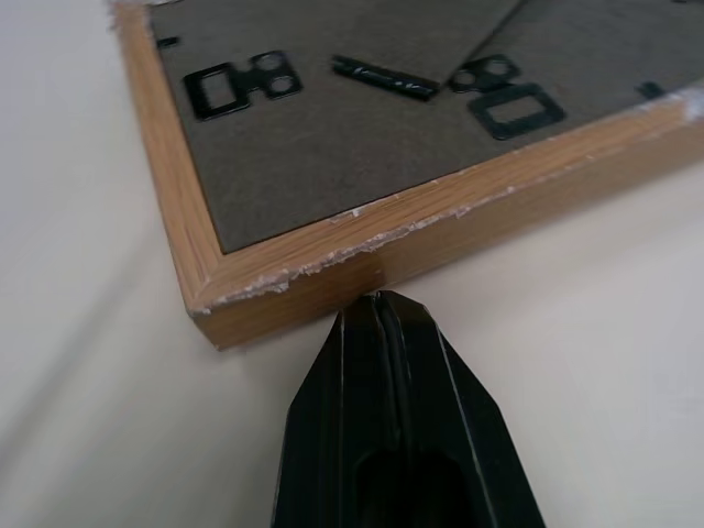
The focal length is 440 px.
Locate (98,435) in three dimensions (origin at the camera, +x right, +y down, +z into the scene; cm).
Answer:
(-5.5, 3.8, 9.5)

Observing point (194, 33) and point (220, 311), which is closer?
point (220, 311)

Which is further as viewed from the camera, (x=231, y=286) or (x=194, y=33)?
(x=194, y=33)

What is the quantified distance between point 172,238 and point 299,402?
0.04m

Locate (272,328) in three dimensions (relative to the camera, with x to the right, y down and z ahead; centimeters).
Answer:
(-1.5, 1.3, 9.0)

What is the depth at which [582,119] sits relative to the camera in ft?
0.31

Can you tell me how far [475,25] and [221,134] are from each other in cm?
7.5

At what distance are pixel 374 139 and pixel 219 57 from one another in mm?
53

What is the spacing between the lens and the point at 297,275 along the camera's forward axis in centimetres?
7.9

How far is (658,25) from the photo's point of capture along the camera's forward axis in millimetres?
113

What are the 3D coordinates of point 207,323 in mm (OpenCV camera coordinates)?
(-25, 11, 80)

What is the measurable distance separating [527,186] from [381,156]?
0.03 m

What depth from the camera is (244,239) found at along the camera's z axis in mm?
82

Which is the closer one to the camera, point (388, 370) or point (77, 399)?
point (388, 370)

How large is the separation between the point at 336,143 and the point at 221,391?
0.06m

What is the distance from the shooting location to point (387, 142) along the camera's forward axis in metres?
0.10

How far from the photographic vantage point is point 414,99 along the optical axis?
104mm

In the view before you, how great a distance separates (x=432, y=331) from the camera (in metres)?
0.07

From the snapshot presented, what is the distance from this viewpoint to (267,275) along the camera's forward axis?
0.08 m

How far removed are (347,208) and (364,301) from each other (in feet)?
0.06

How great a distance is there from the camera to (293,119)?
3.96 inches
